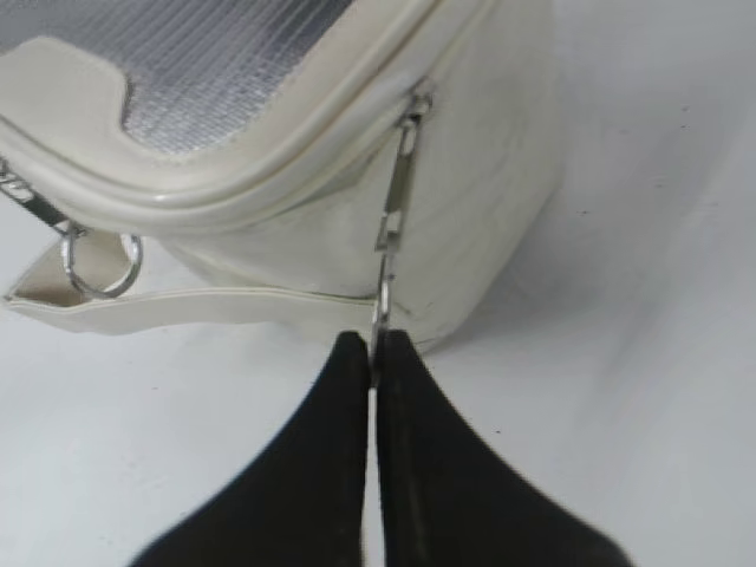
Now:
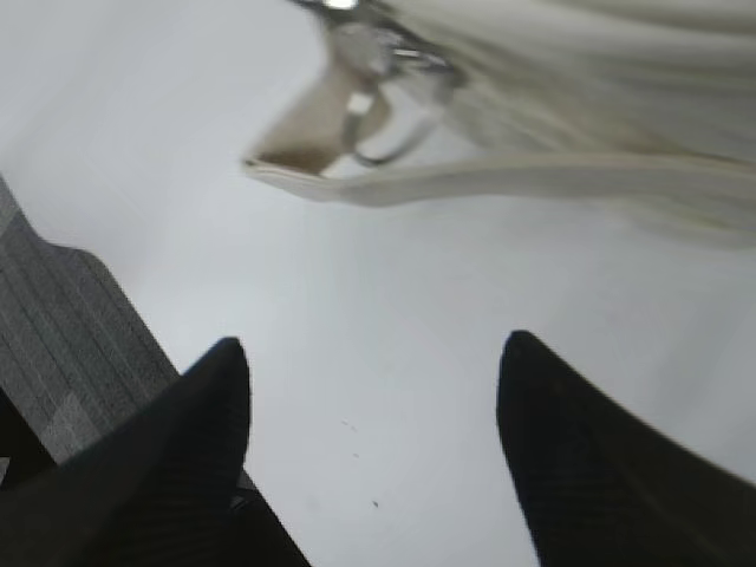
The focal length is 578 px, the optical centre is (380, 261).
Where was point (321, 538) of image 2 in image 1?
out of view
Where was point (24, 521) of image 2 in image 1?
on the gripper
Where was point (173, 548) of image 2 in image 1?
on the gripper
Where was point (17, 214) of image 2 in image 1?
out of view
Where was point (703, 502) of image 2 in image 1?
on the gripper
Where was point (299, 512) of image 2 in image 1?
out of view
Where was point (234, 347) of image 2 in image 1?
on the gripper
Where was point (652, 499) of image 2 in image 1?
on the gripper
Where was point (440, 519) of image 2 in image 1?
out of view
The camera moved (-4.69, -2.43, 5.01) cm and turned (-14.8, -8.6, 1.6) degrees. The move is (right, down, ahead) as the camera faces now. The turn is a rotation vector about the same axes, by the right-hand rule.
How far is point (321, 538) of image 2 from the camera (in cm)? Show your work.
Match in image 1: out of view, so can't triangulate
Estimated depth ~ 20.3 cm
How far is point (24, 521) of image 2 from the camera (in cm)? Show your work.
Match in image 1: it moves with the camera, so can't triangulate
Estimated depth ~ 6.3 cm
